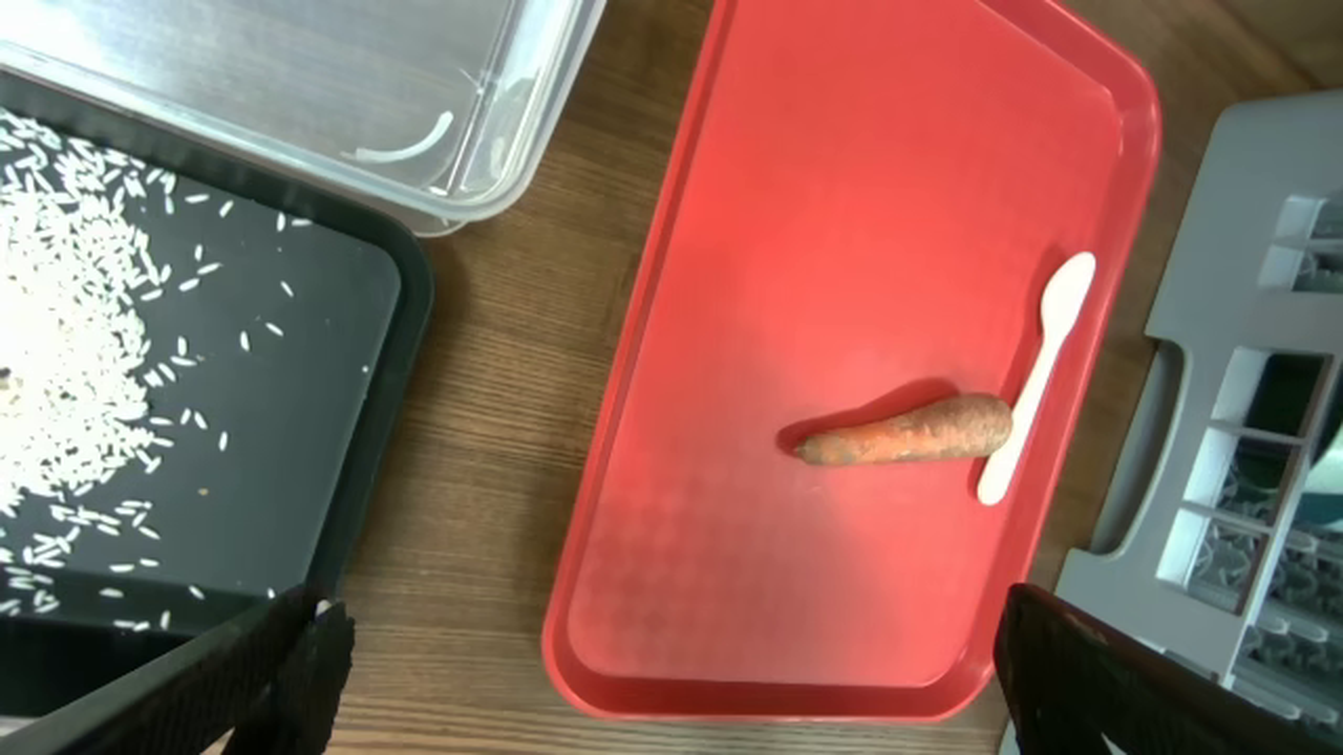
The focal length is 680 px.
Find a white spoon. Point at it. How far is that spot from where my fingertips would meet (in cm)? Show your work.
Where the fingertips would meet: at (665, 620), depth ≈ 9.5 cm
White spoon: at (1064, 292), depth ≈ 39.5 cm
Ahead = object depth − fingertip depth = 39.5 − 9.5 = 30.0 cm
Right of the fingertips ≈ 23.0 cm
Down from the fingertips ≈ -8.5 cm
Total distance = √(ahead² + right² + down²) = √(30.0² + 23.0² + (-8.5)²) = 38.7 cm
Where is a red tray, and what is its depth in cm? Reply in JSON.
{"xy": [915, 154], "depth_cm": 35.0}
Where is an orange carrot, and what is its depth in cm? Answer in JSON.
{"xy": [957, 428], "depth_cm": 35.5}
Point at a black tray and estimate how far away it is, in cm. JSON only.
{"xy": [254, 489], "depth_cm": 25.6}
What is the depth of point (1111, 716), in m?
0.07
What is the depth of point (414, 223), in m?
0.26
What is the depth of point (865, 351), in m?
0.36
